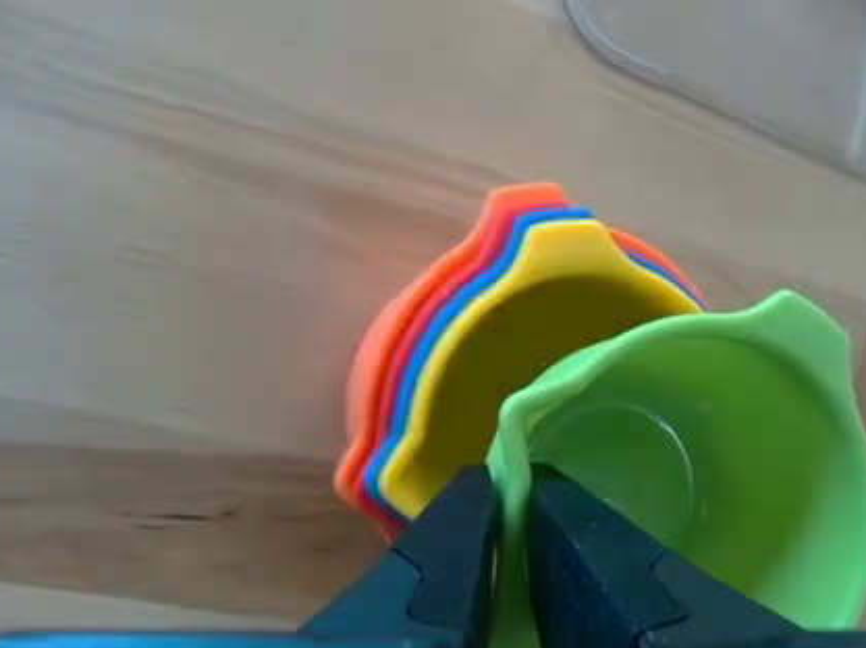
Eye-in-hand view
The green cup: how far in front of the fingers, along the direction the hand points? 1.9 centimetres.
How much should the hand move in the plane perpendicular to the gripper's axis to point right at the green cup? Right by 3.5 centimetres; up by 0.6 centimetres.
